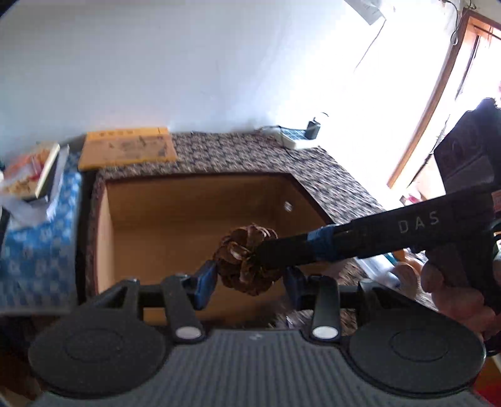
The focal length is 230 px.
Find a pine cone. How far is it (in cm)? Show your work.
Location: (239, 271)
Edges: (240, 227), (258, 294)
Size in pixels = √((258 - 240)² + (294 - 227)²) = 69 px
Actual size ≈ 4.3 cm
Distance = focal length × actual size / size in pixels = 230 × 4.3 / 69 = 14.3 cm
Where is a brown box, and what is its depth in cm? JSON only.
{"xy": [159, 226], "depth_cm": 36.5}
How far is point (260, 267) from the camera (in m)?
0.133
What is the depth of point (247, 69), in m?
0.630
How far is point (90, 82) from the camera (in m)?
0.426
